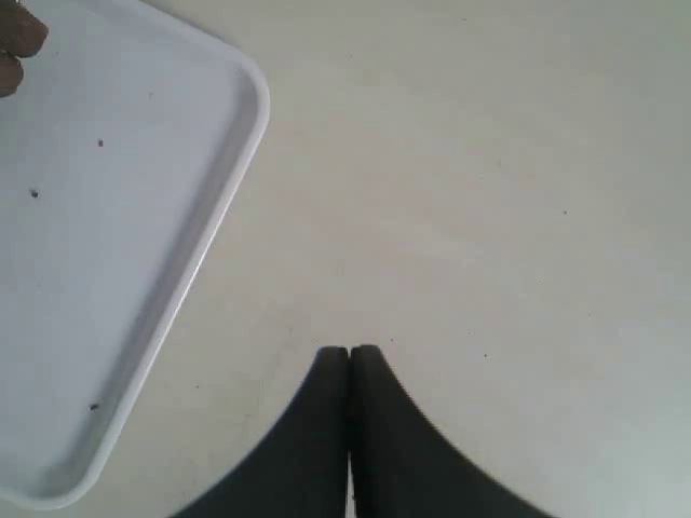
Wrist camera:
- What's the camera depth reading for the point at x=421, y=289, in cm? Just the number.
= 29.6
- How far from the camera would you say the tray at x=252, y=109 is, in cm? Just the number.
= 28.8
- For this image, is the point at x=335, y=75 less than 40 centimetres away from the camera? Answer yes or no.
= Yes
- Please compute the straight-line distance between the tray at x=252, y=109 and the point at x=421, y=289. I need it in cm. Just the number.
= 13.5
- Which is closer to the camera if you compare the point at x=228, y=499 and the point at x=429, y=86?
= point at x=228, y=499
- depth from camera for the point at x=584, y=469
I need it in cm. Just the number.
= 29.9
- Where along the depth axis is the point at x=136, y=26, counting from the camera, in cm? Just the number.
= 28.2
